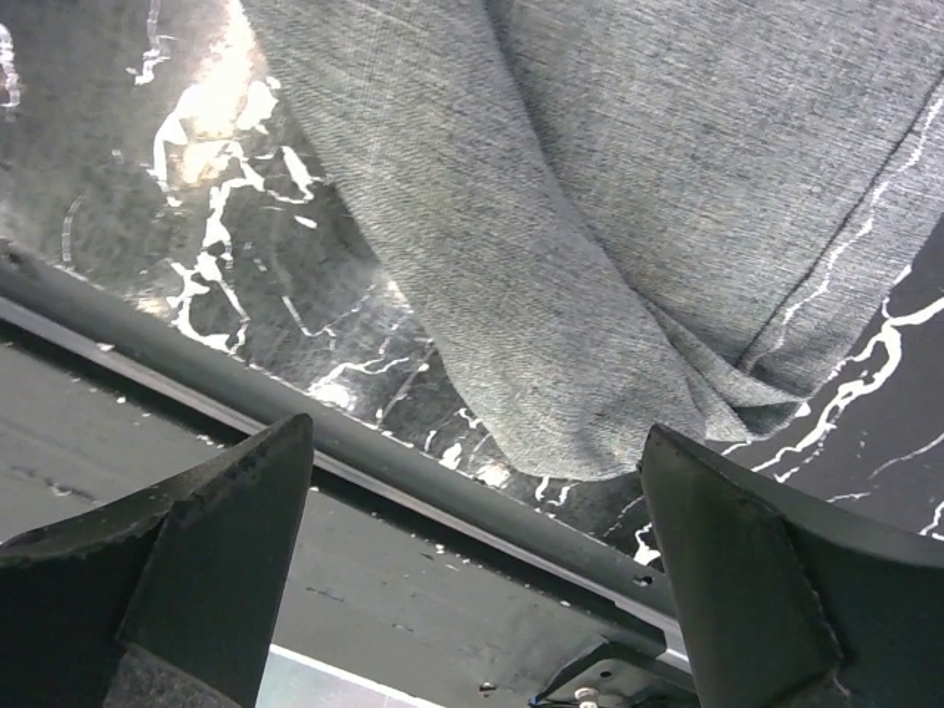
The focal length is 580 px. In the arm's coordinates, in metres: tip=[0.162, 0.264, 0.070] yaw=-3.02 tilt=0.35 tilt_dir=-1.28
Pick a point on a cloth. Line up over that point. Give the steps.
Cloth: pixel (643, 213)
Spot straight below the gripper: (478, 369)
Offset right in the image: about 0.049 m
Offset up in the image: about 0.040 m
Image right, in the arm's axes = (cos(yaw), sin(yaw)) = (cos(-3.02), sin(-3.02)) = (-0.993, -0.121)
Image up, in the arm's axes = (-sin(yaw), cos(yaw)) = (0.121, -0.993)
Move = offset right * image right + offset up * image up = 0.049 * (-0.993, -0.121) + 0.040 * (0.121, -0.993) = (-0.044, -0.046) m
Target = tip + move = (0.162, 0.264) + (-0.044, -0.046) = (0.118, 0.218) m
Distance to move = sqrt((-0.044)^2 + (-0.046)^2) = 0.064 m
Lined up before moving (within 0.02 m)? 0.064 >= 0.02, so no
